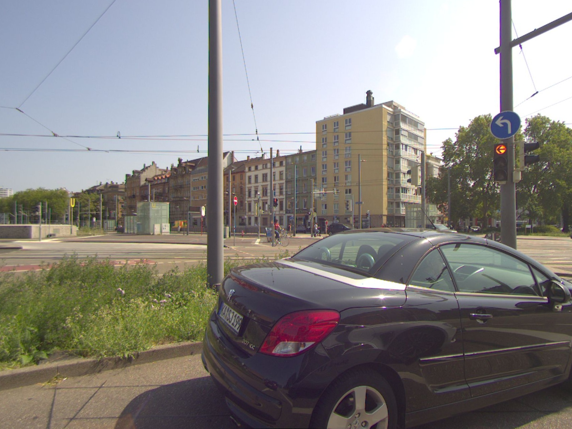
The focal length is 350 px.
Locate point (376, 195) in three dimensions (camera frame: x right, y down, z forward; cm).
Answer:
(1694, -347, 6537)

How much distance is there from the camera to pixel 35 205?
32.7 m

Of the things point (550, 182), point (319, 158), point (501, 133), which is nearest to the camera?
point (501, 133)

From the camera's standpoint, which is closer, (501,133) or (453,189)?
(501,133)

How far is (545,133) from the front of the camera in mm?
58828

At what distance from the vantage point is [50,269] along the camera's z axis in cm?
589

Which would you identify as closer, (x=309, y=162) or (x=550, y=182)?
(x=550, y=182)

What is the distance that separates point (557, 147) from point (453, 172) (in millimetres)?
15552

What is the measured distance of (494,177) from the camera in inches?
309

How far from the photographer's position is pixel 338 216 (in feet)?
234

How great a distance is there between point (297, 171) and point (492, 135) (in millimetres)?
71522

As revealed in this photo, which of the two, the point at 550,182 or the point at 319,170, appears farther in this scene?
the point at 319,170

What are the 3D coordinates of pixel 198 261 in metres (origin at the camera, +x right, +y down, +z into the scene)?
(-1.90, 0.98, 7.63)

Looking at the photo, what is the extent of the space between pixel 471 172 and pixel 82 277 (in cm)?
6651

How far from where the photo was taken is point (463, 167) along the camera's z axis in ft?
225

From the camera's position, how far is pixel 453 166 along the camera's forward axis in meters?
63.3

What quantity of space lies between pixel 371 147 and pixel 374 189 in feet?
25.4

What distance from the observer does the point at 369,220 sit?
218ft

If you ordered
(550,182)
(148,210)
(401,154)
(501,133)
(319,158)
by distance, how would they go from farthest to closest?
(319,158) → (401,154) → (550,182) → (148,210) → (501,133)

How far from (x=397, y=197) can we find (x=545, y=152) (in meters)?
24.4

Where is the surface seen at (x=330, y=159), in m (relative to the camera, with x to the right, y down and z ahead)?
(9.26, -10.98, 72.76)

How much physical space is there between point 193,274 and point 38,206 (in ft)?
109

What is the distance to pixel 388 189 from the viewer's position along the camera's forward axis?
221 ft
